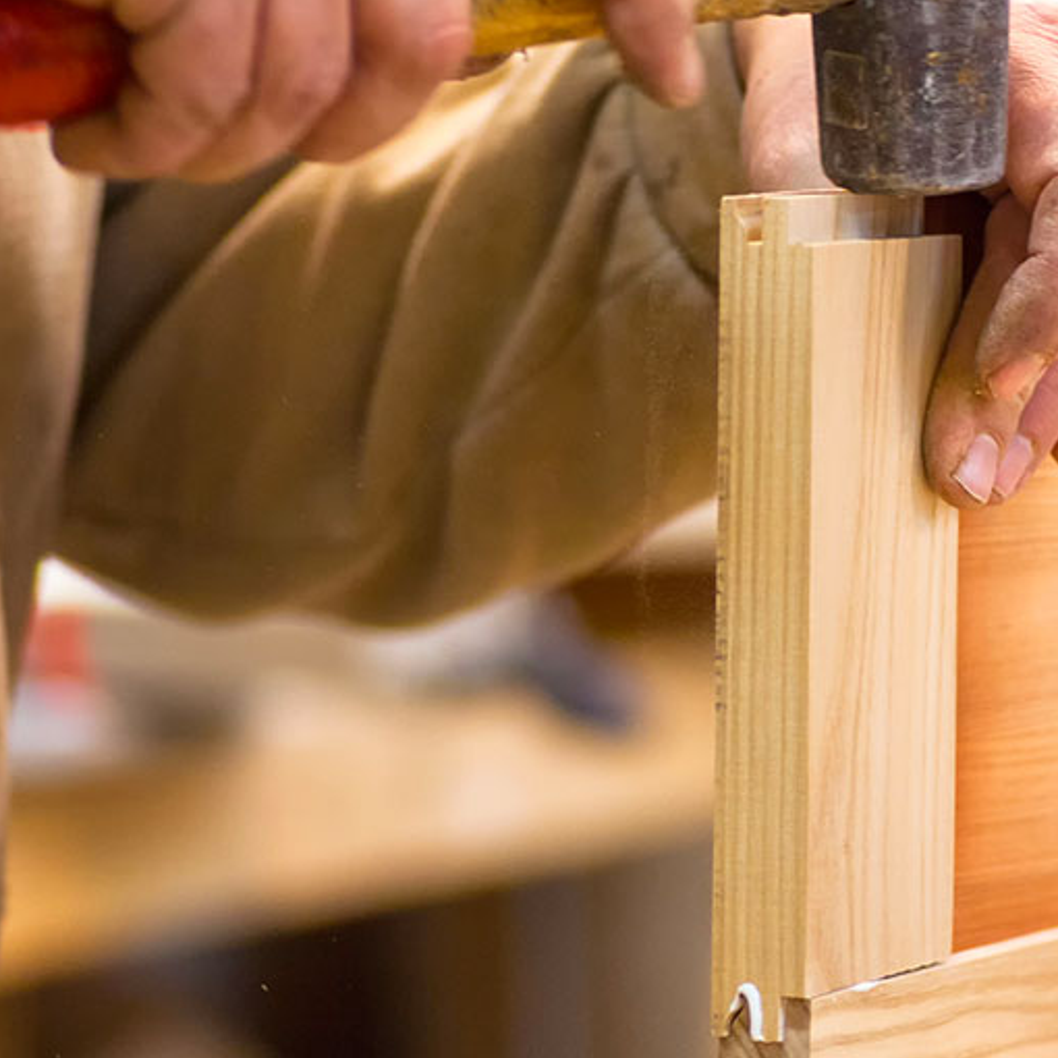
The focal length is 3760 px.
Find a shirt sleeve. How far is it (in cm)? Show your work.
Location: (415, 357)
Edge pixels: (63, 525), (739, 187)
Size in pixels = √((739 − 63)² + (525 − 187)²) = 756 px
Physical size ≈ 19.0 cm
Depth = focal length × physical size ÷ size in pixels = 3760 × 19.0 ÷ 756 = 94.5 cm
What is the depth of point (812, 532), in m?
0.80
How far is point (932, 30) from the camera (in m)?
0.80
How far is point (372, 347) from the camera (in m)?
0.94
